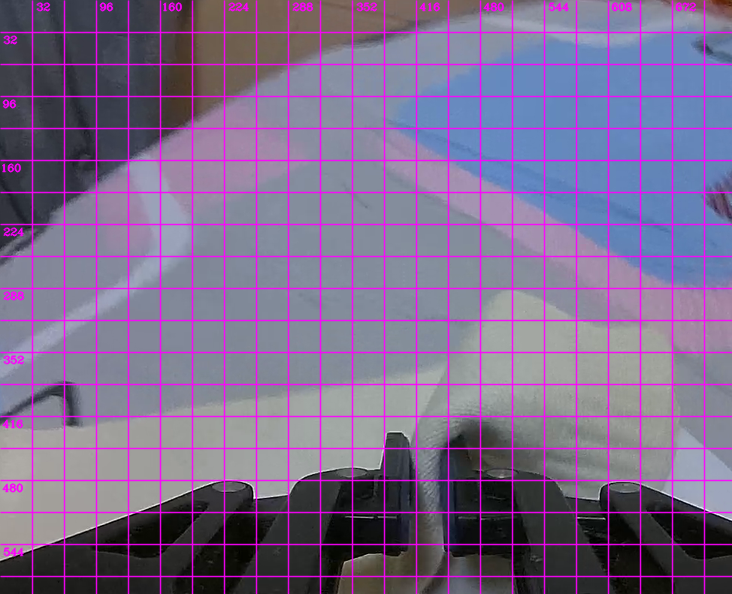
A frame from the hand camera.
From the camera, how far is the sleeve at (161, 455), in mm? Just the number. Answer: 210
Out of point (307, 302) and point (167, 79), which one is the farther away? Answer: point (167, 79)
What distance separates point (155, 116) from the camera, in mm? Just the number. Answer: 1135
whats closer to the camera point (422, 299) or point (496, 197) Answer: point (422, 299)
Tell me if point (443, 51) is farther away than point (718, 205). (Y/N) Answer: Y
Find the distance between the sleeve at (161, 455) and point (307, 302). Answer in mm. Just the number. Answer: 93
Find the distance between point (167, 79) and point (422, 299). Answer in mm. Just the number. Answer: 1114
